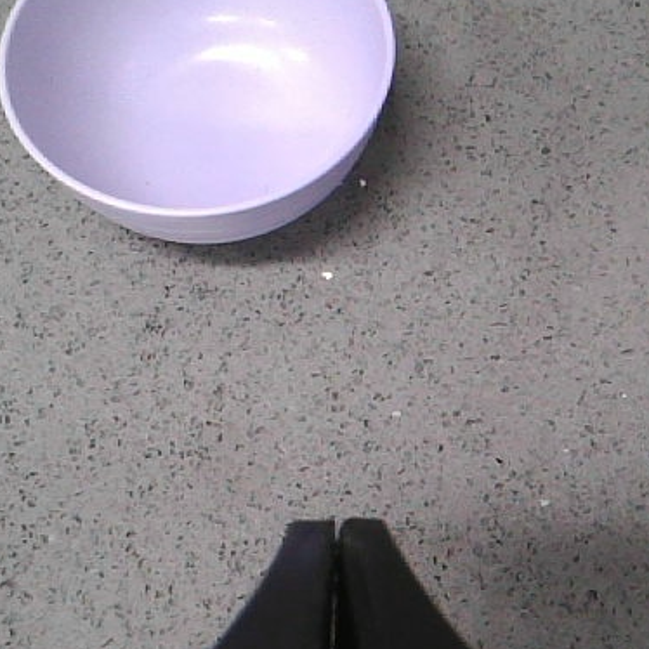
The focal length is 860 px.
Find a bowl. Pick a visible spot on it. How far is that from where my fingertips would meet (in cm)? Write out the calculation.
Where the fingertips would meet: pixel (339, 582), depth ≈ 12.0 cm
Bowl: pixel (196, 99), depth ≈ 34.3 cm
Forward = object depth − fingertip depth = 34.3 − 12.0 = 22.3 cm
Right of the fingertips ≈ -5.6 cm
Down from the fingertips ≈ -13.7 cm
Total distance = √(forward² + right² + down²) = √(22.3² + (-5.6)² + (-13.7)²) = 26.8 cm
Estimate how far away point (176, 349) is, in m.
0.311
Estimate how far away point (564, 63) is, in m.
0.361
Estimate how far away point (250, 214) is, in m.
0.270
